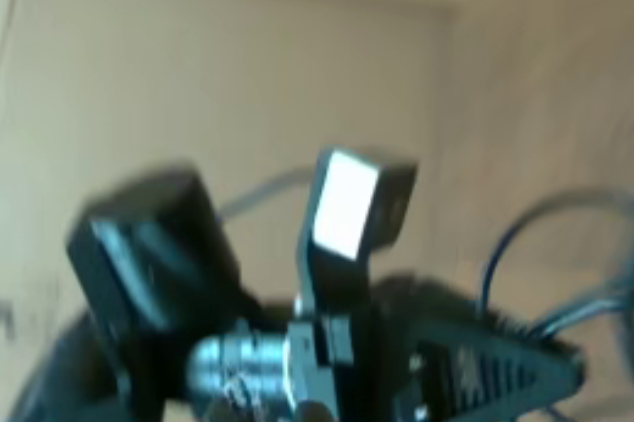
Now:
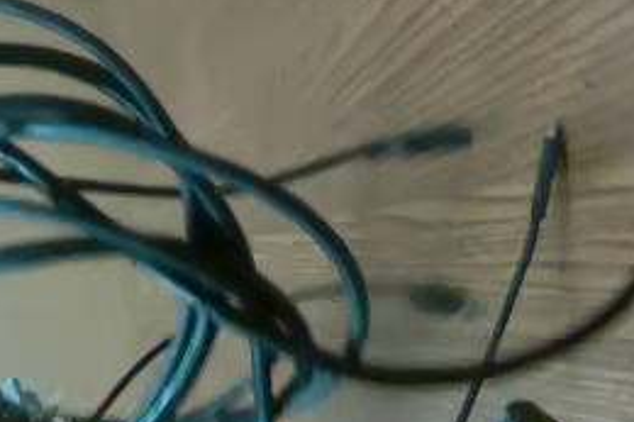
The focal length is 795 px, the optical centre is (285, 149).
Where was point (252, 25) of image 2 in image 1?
[608, 73]
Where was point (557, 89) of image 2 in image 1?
out of view
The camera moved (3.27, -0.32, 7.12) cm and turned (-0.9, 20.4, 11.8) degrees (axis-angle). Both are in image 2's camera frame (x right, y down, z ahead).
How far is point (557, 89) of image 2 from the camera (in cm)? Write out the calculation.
In image 1: out of view, so can't triangulate
Depth ~ 34.5 cm
